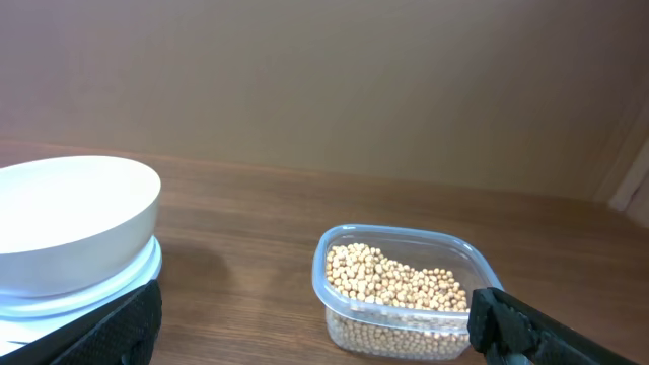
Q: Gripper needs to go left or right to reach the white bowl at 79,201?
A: Should be left.
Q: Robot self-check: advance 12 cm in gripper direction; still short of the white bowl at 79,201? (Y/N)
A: Y
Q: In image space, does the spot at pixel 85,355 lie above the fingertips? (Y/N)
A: N.
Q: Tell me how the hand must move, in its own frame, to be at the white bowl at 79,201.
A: Move the gripper 26.4 cm left, 9.5 cm down and 24.0 cm forward.
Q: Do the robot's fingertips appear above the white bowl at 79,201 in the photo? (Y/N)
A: N.
